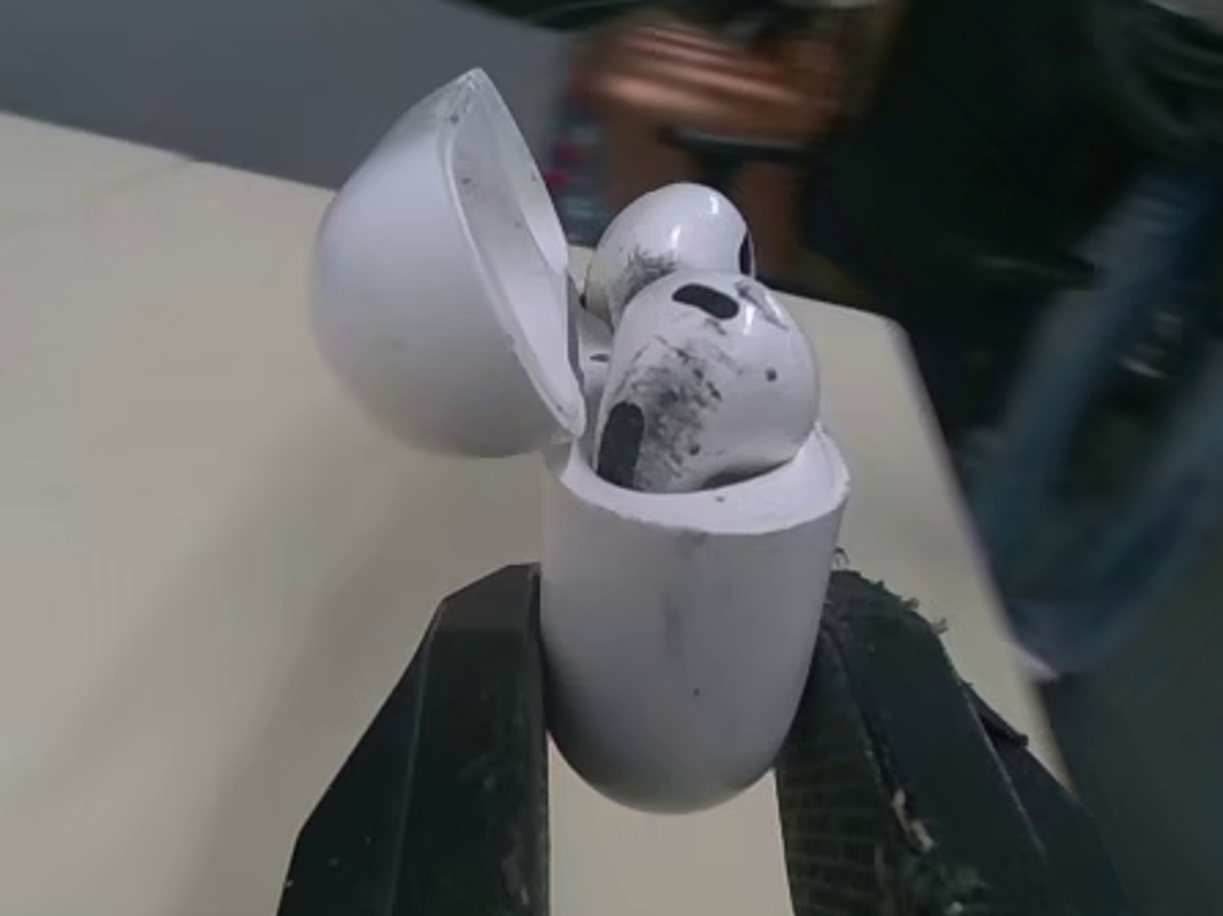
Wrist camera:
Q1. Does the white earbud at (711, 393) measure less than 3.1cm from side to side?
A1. yes

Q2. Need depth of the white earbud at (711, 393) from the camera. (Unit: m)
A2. approx. 0.067m

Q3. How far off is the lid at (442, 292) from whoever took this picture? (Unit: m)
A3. approx. 0.066m

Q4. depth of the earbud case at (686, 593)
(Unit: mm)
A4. approx. 68mm

